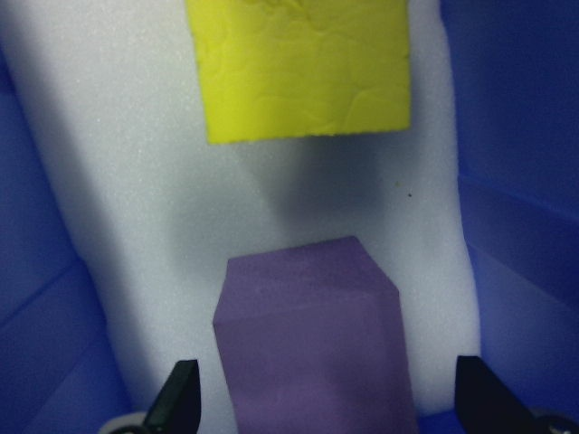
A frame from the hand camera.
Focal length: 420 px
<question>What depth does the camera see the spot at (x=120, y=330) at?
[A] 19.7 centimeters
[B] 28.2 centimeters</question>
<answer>A</answer>
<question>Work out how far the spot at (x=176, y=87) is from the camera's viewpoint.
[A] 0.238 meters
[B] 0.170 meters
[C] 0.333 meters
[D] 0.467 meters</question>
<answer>B</answer>
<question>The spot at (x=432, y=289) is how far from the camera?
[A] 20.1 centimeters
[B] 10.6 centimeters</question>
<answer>A</answer>
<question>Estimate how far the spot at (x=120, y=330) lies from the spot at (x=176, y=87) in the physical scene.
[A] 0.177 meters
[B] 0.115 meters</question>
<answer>B</answer>
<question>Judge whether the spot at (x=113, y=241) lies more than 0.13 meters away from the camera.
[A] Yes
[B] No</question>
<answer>A</answer>
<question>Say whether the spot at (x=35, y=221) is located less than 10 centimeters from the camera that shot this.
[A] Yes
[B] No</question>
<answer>B</answer>
